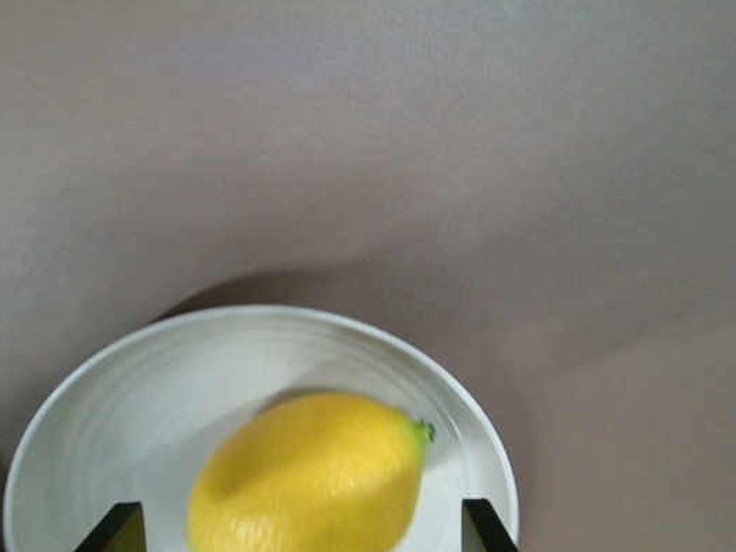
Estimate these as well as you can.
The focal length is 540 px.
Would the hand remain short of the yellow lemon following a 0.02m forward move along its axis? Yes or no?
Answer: No.
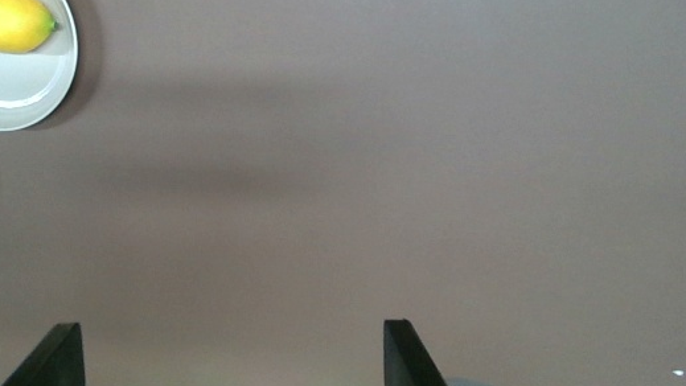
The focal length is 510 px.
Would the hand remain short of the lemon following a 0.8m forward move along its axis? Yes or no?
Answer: No.
